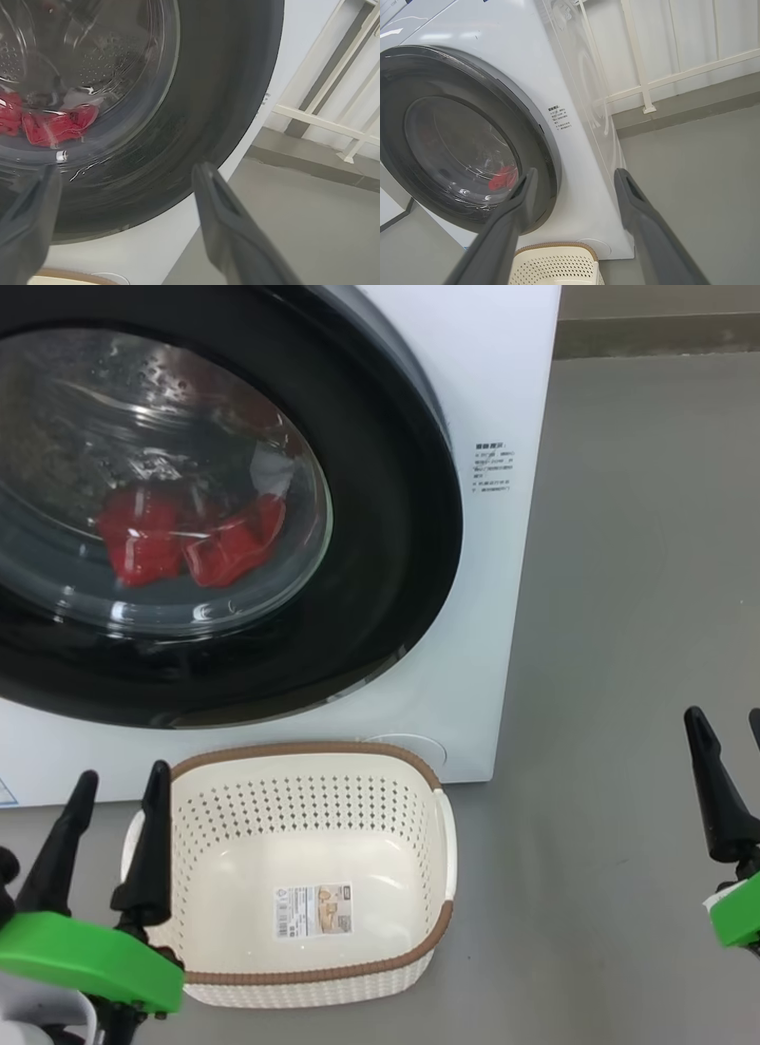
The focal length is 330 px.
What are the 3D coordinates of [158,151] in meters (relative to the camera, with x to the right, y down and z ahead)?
(-0.036, 0.011, 0.387)

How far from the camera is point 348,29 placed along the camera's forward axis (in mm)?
1319

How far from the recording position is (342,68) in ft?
4.430

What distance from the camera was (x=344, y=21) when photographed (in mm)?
1299

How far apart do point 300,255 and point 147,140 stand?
77.3 centimetres

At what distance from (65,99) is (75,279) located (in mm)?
265

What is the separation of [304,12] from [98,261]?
436 millimetres

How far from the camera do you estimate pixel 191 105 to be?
0.364 meters

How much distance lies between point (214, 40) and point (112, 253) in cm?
35.0

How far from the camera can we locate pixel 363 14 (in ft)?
4.237

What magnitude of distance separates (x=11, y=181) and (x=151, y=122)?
0.594ft

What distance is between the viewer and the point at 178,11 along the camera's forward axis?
31.5 cm

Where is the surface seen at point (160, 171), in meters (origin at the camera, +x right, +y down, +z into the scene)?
(-0.034, 0.034, 0.392)

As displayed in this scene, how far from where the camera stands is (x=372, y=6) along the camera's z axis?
4.189 ft

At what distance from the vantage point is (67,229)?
0.383 metres

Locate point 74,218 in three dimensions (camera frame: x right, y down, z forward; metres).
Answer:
(-0.136, 0.092, 0.383)

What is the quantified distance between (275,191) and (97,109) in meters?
0.928

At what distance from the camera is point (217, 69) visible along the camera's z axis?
345mm
